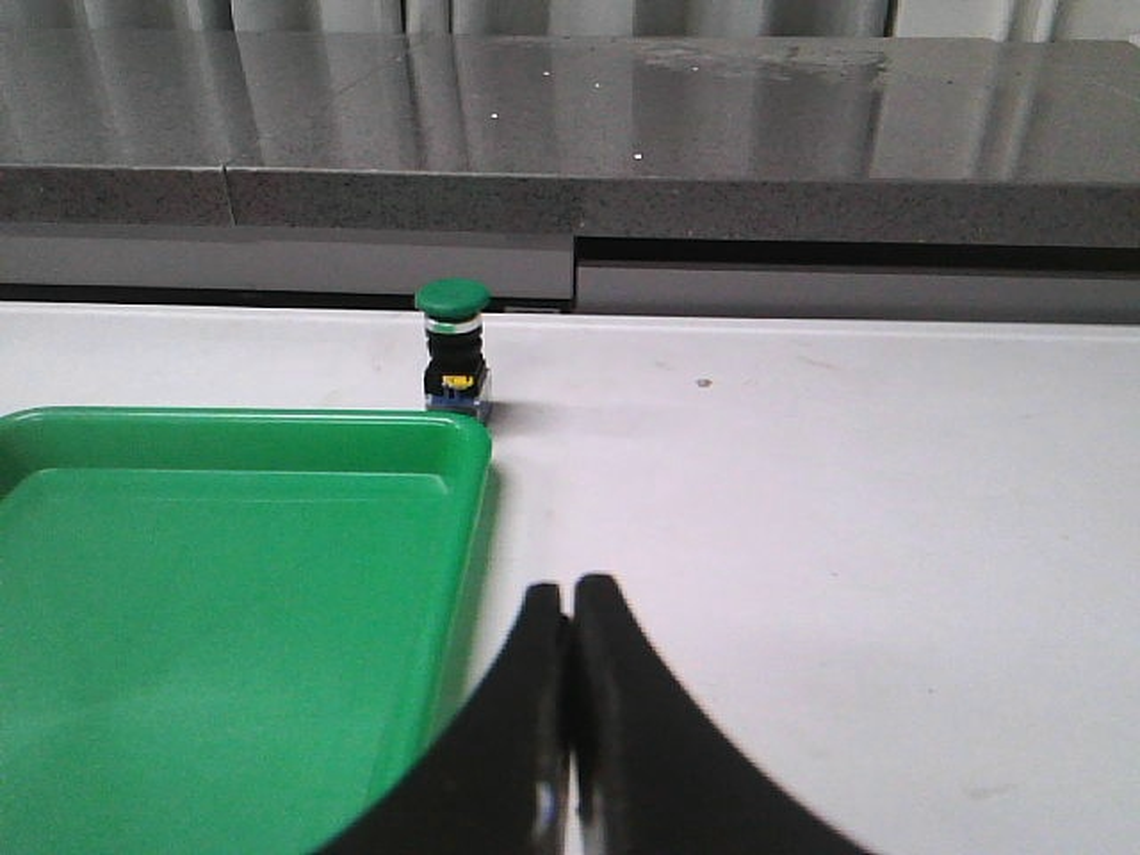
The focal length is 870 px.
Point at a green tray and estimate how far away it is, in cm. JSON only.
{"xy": [232, 583], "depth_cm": 37.2}
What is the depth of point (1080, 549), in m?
0.386
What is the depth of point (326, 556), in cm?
38.5
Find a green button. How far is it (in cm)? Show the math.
Location: (446, 298)
Endpoints: (415, 299), (488, 299)
Apparent size = 488 - 415 = 73 px
Physical size: about 3.6 cm
Distance from the camera = focal length * physical size / apparent size = 870 * 3.6 / 73 = 42.9 cm
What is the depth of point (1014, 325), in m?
0.581
